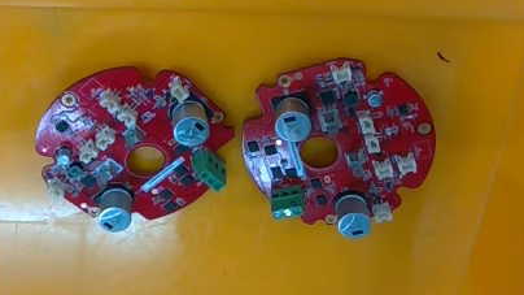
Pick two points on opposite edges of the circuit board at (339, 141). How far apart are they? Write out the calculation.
Actual size ≈ 9.1 cm
Edges: (243, 141), (435, 141)
Size in pixels = 435 - 243 = 192 px
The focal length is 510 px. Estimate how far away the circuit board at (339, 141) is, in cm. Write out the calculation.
Distance from the camera = focal length · actual size / size in pixels = 510 · 9.1 / 192 = 24.2 cm
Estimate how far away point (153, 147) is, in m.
0.252
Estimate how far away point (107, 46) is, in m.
0.237
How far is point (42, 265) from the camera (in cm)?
29.0
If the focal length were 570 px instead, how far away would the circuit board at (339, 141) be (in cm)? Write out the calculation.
Distance from the camera = focal length · actual size / size in pixels = 570 · 9.1 / 192 = 27.0 cm
